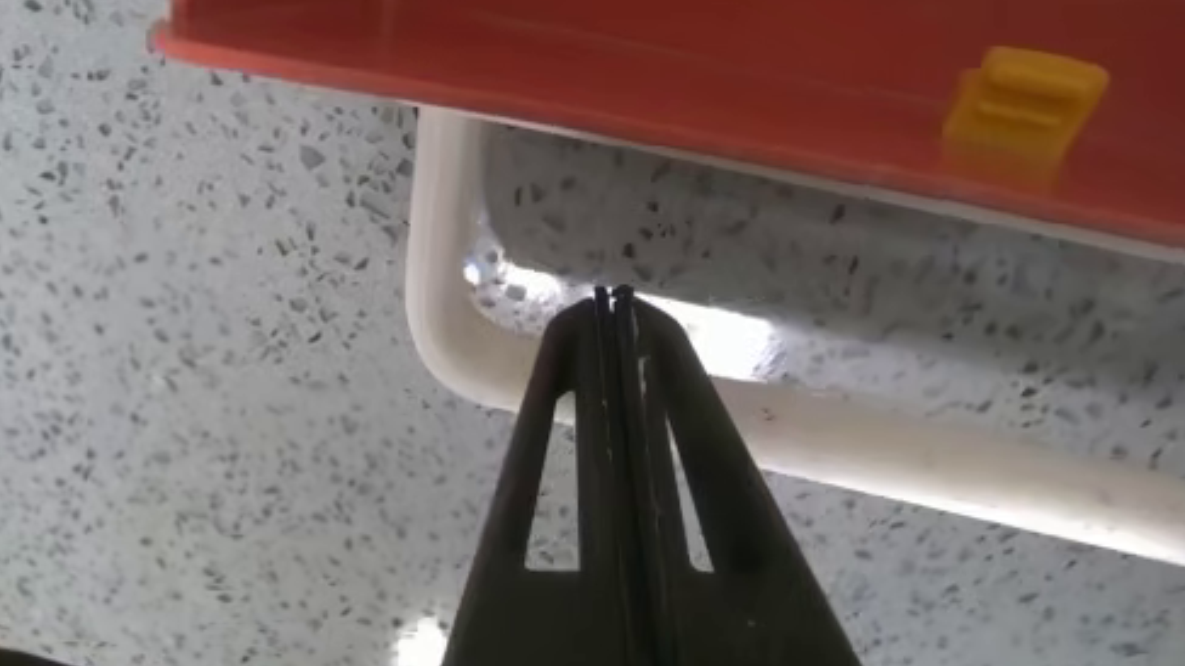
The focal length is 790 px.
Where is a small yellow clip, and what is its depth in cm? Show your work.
Position in the image: (1025, 110)
Edges: (955, 93), (1073, 137)
Span in pixels = √((1073 − 955)² + (137 − 93)²) = 126 px
Actual span ≈ 1.8 cm
Depth = focal length × actual span ÷ span in pixels = 790 × 1.8 ÷ 126 = 11.3 cm
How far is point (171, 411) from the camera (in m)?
0.19
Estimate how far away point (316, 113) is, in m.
0.15
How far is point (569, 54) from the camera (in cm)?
12.9
